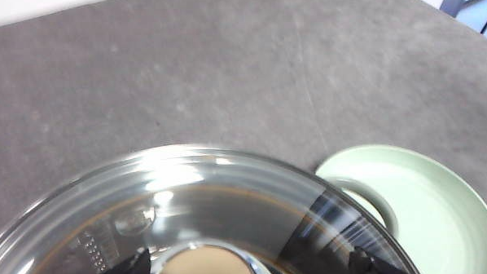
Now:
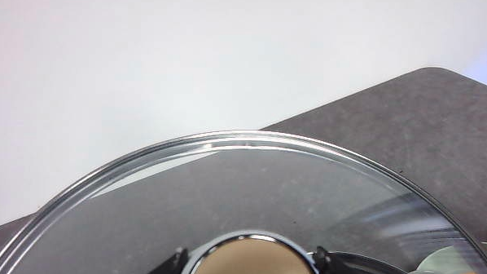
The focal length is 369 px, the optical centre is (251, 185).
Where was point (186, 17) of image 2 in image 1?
out of view
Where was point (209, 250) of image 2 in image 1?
moved
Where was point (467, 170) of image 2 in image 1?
[362, 66]
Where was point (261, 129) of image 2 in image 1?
out of view
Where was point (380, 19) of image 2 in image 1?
out of view
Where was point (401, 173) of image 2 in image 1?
[291, 66]
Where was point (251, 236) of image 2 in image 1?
moved
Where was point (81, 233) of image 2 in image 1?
out of view
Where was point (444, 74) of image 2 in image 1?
out of view
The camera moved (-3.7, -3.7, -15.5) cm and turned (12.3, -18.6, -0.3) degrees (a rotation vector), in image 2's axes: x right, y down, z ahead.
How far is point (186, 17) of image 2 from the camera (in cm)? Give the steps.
In image 1: out of view, so can't triangulate
Depth by eye ≈ 64.4 cm
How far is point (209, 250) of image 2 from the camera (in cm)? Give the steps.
In image 1: it moved, so can't triangulate
Depth by eye ≈ 11.1 cm
